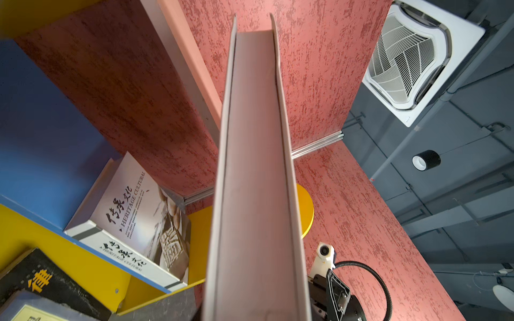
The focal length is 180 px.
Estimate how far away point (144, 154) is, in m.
0.66
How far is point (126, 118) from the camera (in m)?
0.52
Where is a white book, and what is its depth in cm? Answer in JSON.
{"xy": [127, 221], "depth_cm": 32.2}
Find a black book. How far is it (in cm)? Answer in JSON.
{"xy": [63, 292], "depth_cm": 32.9}
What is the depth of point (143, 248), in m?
0.34
